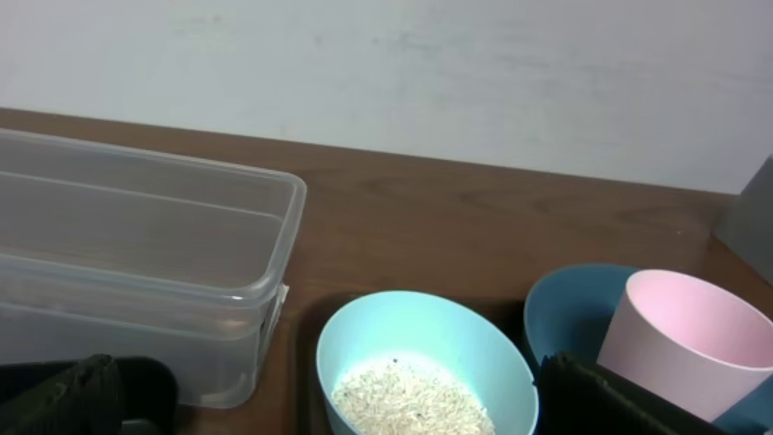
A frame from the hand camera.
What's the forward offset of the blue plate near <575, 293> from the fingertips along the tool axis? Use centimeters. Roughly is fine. Around 22 centimeters forward.
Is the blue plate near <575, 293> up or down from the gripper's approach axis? Move the gripper down.
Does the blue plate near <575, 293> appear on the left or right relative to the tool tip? Pretty sure it's right.
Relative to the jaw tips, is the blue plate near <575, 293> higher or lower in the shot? In the shot, the blue plate near <575, 293> appears higher than the jaw tips.
